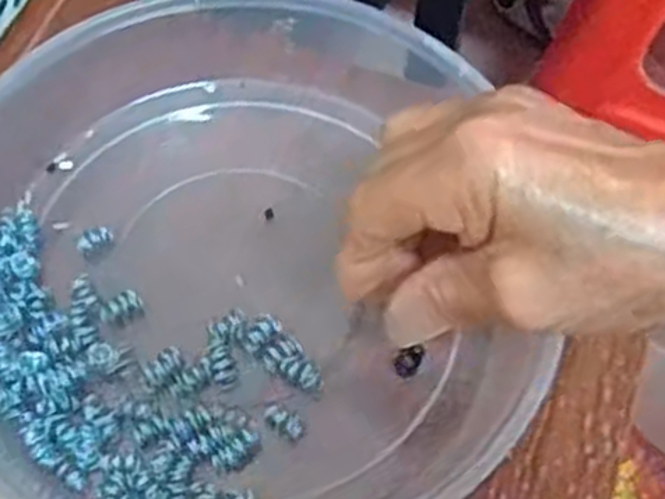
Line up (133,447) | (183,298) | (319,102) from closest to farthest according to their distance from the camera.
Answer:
(133,447) < (183,298) < (319,102)

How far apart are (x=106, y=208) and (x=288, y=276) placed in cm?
8.1

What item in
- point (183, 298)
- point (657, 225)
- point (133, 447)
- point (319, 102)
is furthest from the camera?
point (319, 102)

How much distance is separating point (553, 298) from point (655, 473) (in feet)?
1.788

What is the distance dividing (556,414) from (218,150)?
0.568 ft

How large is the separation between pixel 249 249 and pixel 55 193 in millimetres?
84

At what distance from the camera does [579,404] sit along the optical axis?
0.350 m

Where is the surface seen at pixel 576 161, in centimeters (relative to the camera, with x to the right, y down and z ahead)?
(6.3, -2.3, 24.9)

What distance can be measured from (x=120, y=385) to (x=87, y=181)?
0.095 m

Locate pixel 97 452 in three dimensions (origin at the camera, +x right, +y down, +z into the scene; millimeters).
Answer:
(-82, 70, 323)

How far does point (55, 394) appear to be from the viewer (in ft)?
1.079

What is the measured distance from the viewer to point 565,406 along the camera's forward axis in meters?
0.349

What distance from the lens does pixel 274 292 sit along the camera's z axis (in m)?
0.369

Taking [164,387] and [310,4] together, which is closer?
[164,387]

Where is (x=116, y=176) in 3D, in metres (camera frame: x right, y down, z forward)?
(-0.091, -0.031, 0.390)

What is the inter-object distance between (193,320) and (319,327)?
0.049 metres

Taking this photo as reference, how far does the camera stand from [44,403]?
1.071ft

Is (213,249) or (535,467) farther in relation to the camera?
(213,249)

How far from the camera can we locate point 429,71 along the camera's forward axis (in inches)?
14.69

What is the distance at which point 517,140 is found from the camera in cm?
25.0

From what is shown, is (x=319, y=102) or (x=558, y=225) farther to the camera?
(x=319, y=102)

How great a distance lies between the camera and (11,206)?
37.3cm

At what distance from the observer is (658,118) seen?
832 mm
